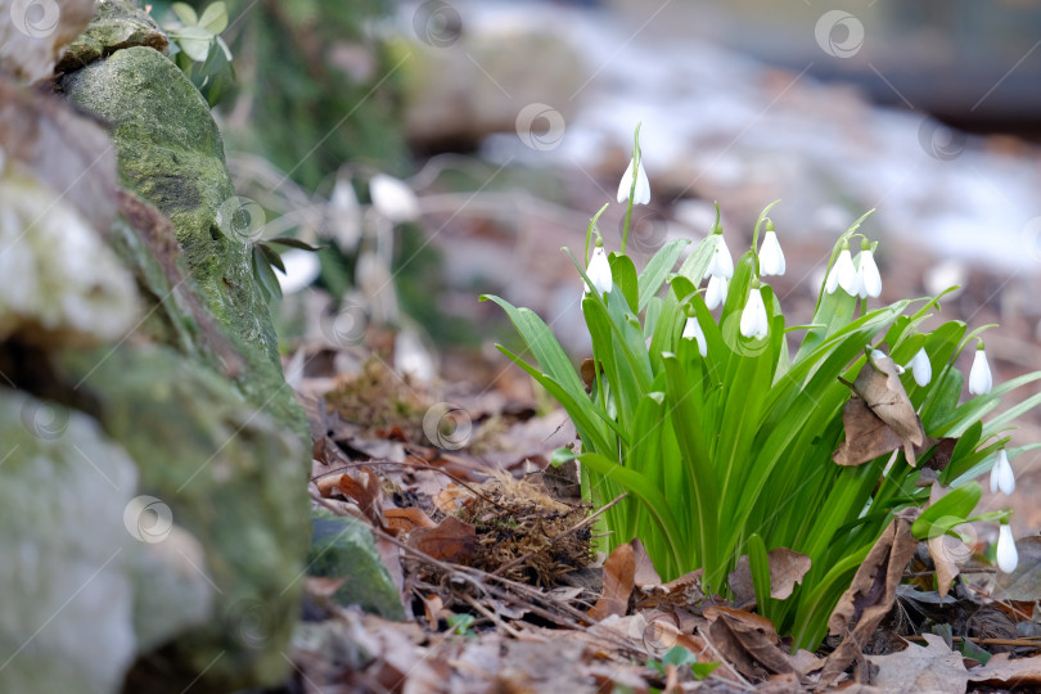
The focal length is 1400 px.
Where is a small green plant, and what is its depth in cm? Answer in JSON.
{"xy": [681, 662], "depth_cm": 55.7}
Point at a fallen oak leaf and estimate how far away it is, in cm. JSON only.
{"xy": [870, 594], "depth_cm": 60.8}
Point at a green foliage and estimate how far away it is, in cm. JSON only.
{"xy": [753, 427], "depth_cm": 61.2}
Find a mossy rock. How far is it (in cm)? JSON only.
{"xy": [189, 201], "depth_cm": 63.3}
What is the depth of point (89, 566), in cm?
44.5
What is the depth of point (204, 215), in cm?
63.2
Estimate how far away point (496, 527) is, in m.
0.636
